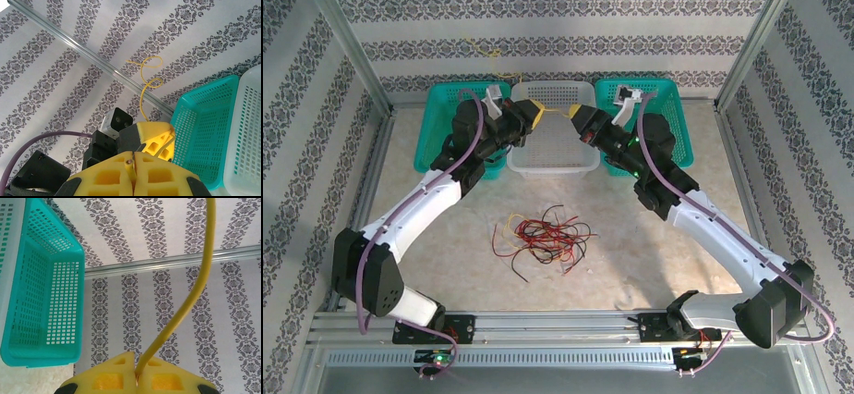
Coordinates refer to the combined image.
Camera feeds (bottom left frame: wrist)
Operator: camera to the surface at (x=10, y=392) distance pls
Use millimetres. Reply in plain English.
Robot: Looking through the camera, the surface at (x=10, y=392) is about 427 millimetres away.
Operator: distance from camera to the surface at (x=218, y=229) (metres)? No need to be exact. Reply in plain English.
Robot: The surface at (x=218, y=229) lies at roughly 0.61 metres from the camera.
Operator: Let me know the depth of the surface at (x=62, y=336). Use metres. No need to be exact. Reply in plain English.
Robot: The depth of the surface at (x=62, y=336) is 0.54 metres.
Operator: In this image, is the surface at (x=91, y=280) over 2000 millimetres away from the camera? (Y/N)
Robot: N
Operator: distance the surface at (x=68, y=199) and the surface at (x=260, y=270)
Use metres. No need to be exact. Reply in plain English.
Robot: Straight-line distance, the surface at (x=68, y=199) to the surface at (x=260, y=270): 0.70 metres.
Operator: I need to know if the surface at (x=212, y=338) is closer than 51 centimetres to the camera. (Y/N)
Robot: N
